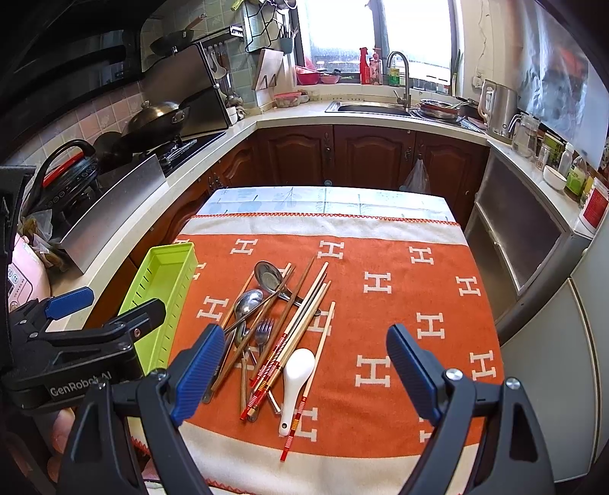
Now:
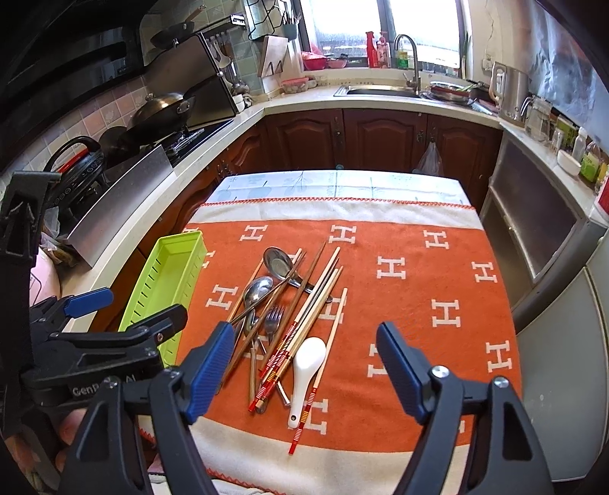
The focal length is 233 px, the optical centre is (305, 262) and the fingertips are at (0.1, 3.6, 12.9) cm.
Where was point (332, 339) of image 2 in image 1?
[321, 351]
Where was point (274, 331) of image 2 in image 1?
[264, 342]
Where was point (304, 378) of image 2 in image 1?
[294, 387]
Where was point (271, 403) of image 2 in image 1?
[262, 411]
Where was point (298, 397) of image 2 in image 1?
[288, 406]
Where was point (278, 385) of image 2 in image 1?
[268, 394]
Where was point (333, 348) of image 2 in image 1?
[322, 360]
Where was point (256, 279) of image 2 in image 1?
[246, 292]
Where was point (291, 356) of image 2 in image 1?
[281, 367]
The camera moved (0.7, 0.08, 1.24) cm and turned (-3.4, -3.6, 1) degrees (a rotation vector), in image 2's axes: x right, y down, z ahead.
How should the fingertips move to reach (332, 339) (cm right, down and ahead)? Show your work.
In image 1: (321, 351)
Lens distortion: small
Corrected for the turn = (321, 351) rotated by (3.4, 3.6, -1) degrees = (337, 336)
Shift in x = 337 - 332 = 5 px, too small to triangulate
Depth by eye ≈ 29.3 cm
Right of the camera ≈ 3.7 cm
Down from the camera ≈ 10.1 cm
Offset = (right, down, depth) - fingertips = (3.7, 10.1, 29.3) - (0.1, 3.6, 12.9) = (3.6, 6.5, 16.4) cm
If I closed now, would that point be between the fingertips? no
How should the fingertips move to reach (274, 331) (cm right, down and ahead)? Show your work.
In image 1: (264, 342)
Lens distortion: small
Corrected for the turn = (264, 342) rotated by (3.4, 3.6, -1) degrees = (281, 327)
Shift in x = 281 - 274 = 7 px, too small to triangulate
Depth by eye ≈ 29.5 cm
Right of the camera ≈ -4.0 cm
Down from the camera ≈ 9.1 cm
Offset = (right, down, depth) - fingertips = (-4.0, 9.1, 29.5) - (0.1, 3.6, 12.9) = (-4.1, 5.5, 16.6) cm
If I closed now, would that point be between the fingertips? no
